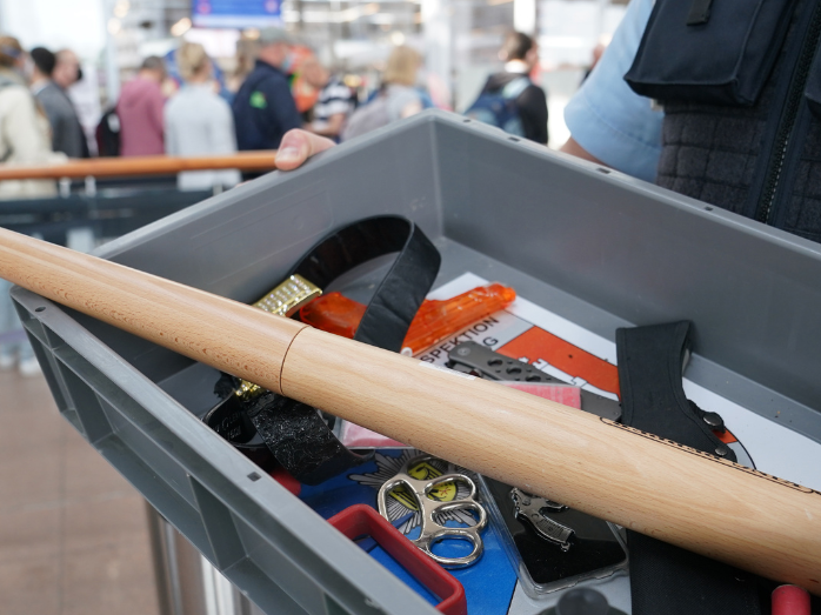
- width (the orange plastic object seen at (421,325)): 1.5 inches
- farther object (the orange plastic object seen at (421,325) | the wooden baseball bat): The orange plastic object
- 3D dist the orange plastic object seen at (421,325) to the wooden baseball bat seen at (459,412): 10.6 inches
